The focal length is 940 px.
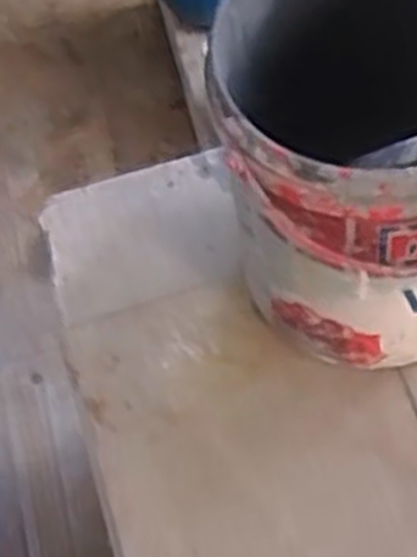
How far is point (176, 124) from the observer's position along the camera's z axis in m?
1.28

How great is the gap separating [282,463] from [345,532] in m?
0.06

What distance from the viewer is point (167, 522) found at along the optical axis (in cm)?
55.7

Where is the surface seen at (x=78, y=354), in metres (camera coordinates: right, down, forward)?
(-0.086, 0.051, 0.632)

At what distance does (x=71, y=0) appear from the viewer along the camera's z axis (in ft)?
4.54

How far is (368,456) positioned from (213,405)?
0.340ft

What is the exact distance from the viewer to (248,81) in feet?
1.78

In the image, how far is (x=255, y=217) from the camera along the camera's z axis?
0.52 m

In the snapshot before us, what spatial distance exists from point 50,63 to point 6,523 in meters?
0.64

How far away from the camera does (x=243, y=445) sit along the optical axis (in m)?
0.58

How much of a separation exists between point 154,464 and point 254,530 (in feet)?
0.25

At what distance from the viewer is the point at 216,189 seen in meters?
0.69

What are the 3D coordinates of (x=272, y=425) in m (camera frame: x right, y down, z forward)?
(0.040, 0.093, 0.586)

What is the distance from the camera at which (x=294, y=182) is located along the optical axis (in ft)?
1.49

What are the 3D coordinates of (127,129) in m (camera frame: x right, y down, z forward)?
(-0.103, -0.190, 1.274)

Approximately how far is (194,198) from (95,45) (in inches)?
27.85

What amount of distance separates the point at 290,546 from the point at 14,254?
721mm

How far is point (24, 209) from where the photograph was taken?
1211 mm
